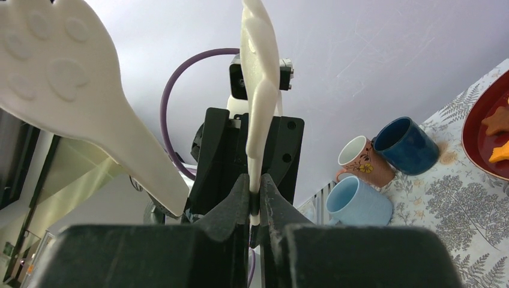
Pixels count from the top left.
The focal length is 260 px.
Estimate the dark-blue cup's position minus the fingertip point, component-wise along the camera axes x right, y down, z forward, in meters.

(0.269, -0.023, 0.323)

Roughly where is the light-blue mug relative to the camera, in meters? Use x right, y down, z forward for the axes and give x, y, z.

(0.185, 0.109, 0.473)

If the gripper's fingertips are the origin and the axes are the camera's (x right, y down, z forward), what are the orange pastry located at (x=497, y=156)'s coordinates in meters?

(0.348, -0.005, 0.222)

